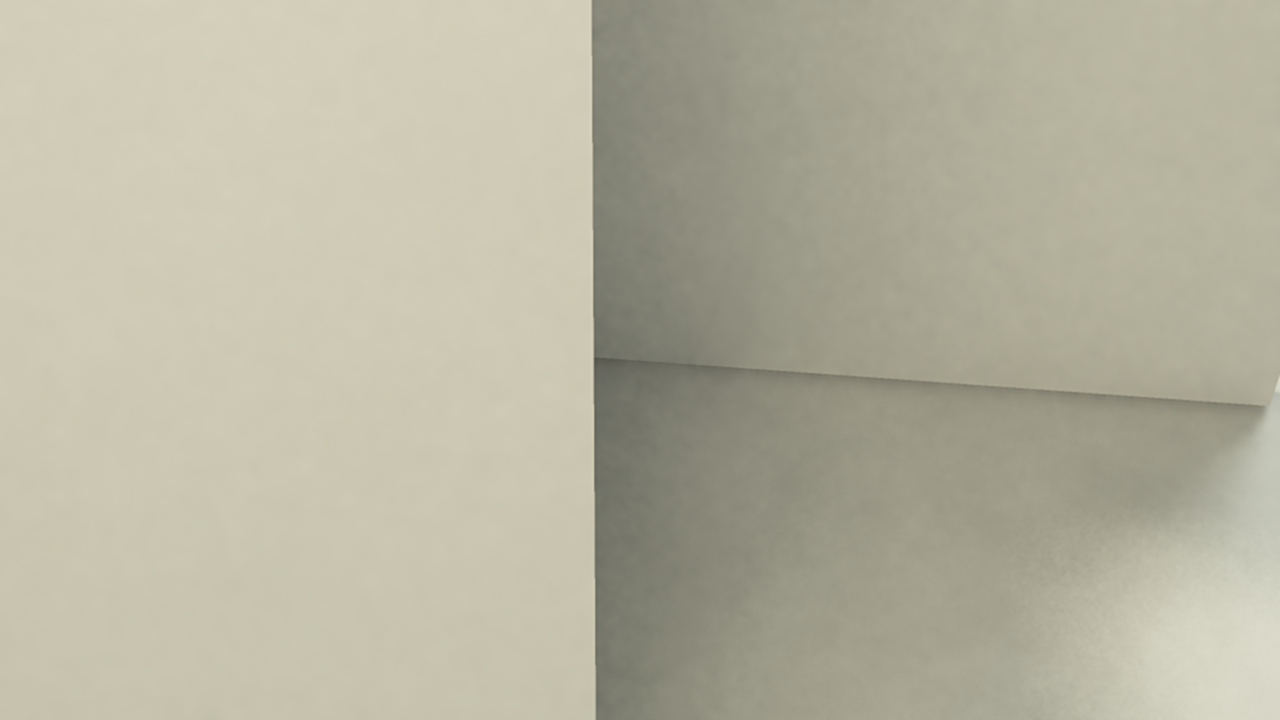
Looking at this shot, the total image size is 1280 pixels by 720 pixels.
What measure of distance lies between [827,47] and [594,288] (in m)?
0.176

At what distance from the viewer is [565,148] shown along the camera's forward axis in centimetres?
53.6

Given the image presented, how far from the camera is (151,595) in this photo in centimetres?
65.1

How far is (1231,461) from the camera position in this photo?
1033mm

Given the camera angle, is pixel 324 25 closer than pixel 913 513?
Yes

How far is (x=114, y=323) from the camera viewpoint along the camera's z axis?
57.1cm

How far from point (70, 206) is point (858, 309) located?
543 millimetres

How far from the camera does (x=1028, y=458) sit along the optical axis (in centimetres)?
103.3

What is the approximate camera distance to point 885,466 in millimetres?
1029

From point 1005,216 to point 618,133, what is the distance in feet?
0.562

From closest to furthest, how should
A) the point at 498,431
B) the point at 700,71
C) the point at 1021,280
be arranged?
the point at 498,431
the point at 700,71
the point at 1021,280

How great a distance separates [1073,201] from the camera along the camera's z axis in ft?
3.191

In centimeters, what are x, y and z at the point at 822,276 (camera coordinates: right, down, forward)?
(8.2, -3.7, 101.8)

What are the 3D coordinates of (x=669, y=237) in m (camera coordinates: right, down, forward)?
(0.013, -0.054, 1.009)

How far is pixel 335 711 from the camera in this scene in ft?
2.287

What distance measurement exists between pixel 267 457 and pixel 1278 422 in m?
0.591

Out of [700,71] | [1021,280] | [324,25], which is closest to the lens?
[324,25]

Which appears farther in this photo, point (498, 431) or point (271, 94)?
point (498, 431)

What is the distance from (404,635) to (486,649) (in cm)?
2.5

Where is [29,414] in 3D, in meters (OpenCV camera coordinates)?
(-0.159, 0.014, 0.594)

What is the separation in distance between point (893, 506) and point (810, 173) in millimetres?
155

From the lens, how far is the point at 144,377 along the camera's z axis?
58.6cm

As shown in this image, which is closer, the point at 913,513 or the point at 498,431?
the point at 498,431
